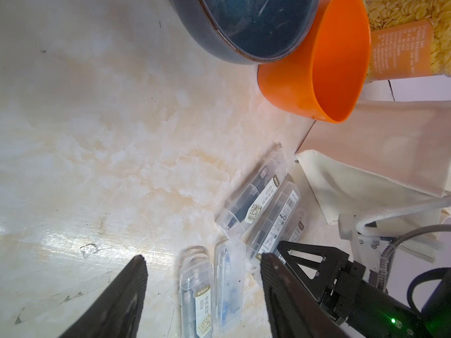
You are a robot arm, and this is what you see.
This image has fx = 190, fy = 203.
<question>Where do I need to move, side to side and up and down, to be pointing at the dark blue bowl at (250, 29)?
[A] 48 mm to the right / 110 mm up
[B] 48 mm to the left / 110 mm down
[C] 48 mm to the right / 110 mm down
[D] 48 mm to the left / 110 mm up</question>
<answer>[A] 48 mm to the right / 110 mm up</answer>
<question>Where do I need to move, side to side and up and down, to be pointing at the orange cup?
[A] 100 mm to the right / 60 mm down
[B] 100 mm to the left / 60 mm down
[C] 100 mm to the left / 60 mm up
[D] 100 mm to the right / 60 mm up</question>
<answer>[D] 100 mm to the right / 60 mm up</answer>
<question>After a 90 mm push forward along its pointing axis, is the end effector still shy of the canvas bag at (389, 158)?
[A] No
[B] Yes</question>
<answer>[B] Yes</answer>
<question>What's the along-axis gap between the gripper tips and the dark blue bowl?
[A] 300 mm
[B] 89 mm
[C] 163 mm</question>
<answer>[C] 163 mm</answer>
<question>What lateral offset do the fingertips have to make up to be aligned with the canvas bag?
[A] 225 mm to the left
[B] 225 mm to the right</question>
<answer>[B] 225 mm to the right</answer>
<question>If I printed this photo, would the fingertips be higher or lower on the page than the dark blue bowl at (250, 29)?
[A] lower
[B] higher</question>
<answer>[A] lower</answer>
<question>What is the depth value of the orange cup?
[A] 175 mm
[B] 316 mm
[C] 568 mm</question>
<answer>[A] 175 mm</answer>
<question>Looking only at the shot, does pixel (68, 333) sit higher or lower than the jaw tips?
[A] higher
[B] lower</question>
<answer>[B] lower</answer>
